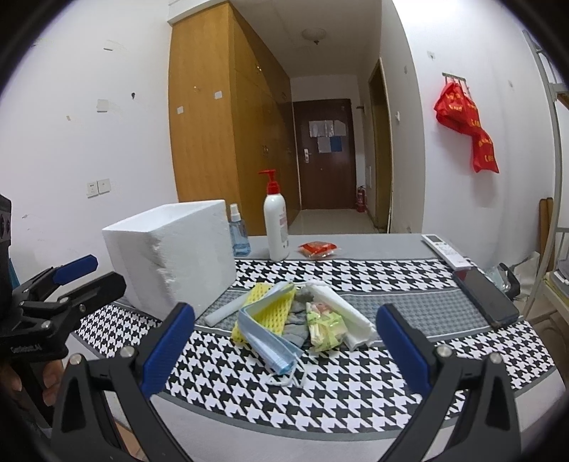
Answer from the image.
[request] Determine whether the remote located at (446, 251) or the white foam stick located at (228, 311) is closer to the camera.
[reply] white foam stick
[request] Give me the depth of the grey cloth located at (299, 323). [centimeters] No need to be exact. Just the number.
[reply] 28
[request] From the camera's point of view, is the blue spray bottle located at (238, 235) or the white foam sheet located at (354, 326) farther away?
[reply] blue spray bottle
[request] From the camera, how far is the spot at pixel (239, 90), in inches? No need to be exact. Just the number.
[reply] 54
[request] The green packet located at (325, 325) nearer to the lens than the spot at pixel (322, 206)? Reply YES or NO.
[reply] YES.
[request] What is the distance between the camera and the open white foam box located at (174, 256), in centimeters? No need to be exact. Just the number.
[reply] 27
